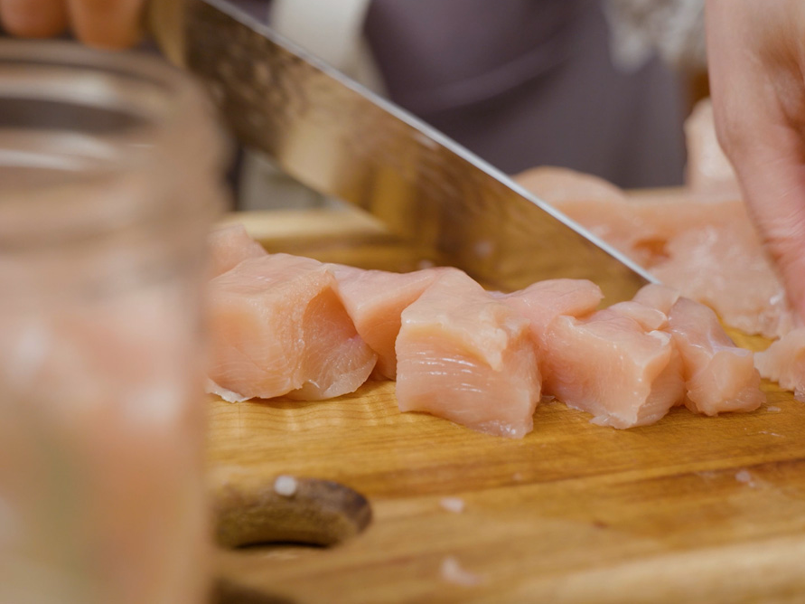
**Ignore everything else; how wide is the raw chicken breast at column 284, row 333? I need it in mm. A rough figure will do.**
31 millimetres

